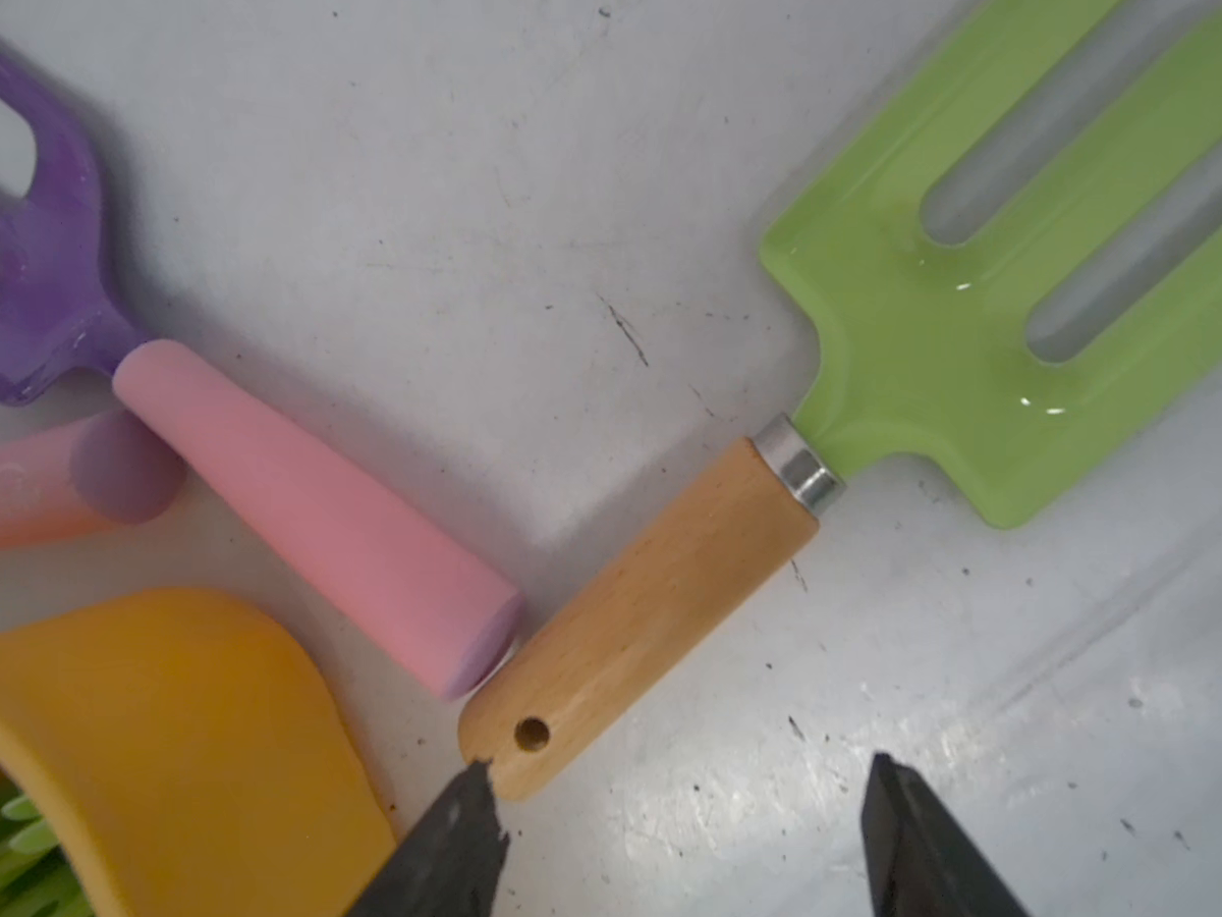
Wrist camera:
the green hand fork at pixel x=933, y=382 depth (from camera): 12.6 centimeters.
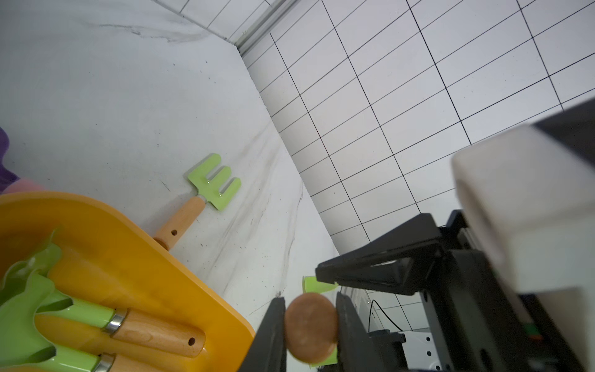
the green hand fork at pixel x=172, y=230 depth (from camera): 23.4 centimeters.
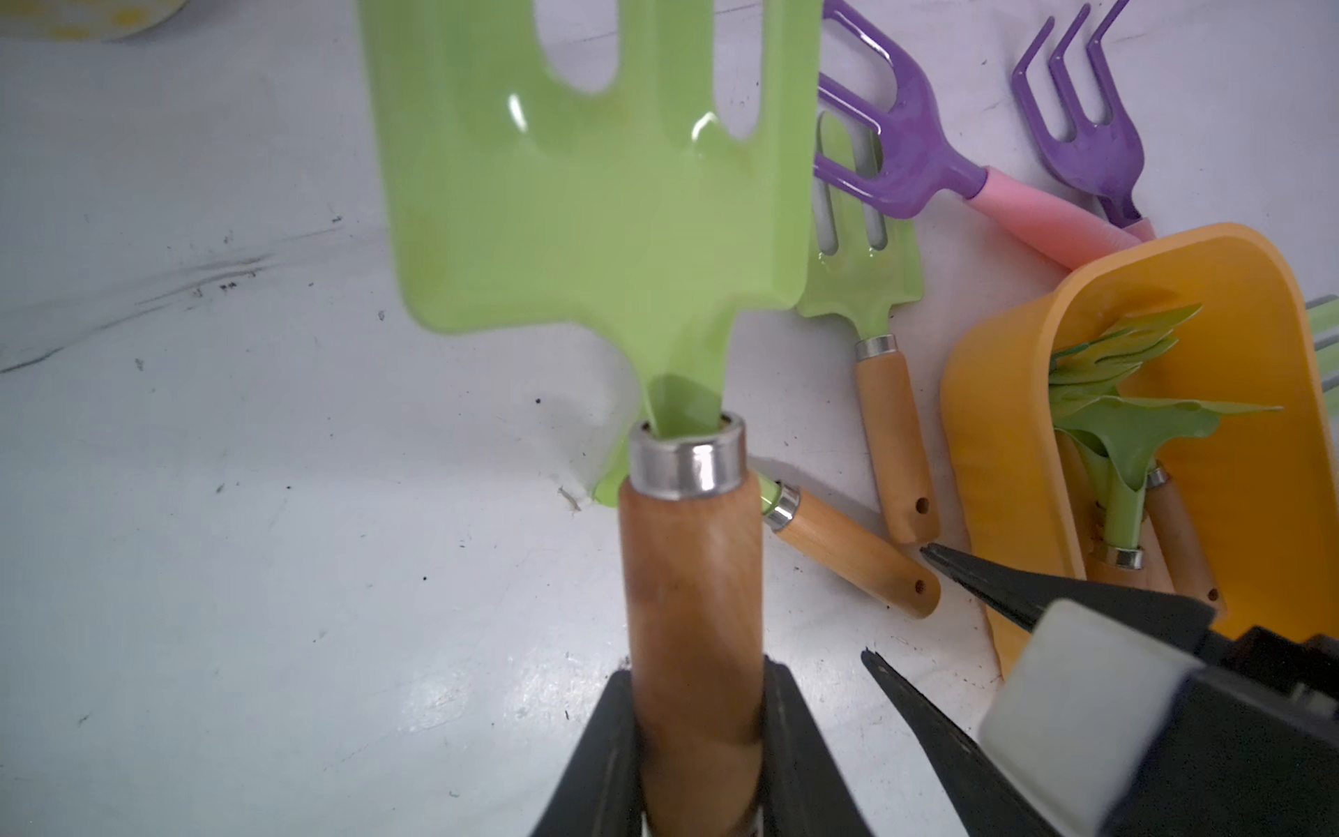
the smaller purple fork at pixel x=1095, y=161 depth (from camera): 25.5 centimeters.
